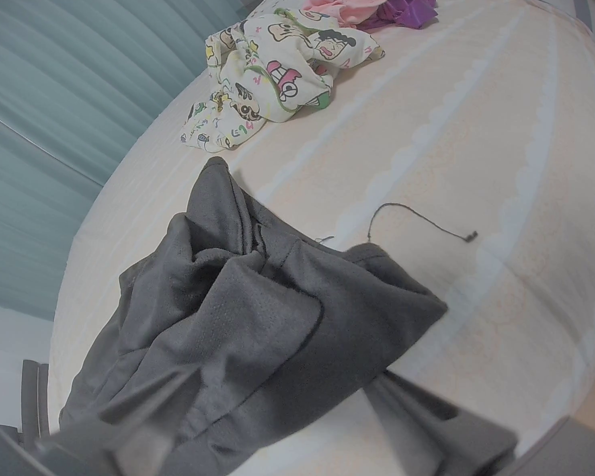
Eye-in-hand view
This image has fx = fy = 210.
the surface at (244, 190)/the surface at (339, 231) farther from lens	the surface at (244, 190)
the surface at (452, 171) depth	4.5 inches
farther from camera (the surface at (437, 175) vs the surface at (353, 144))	the surface at (353, 144)
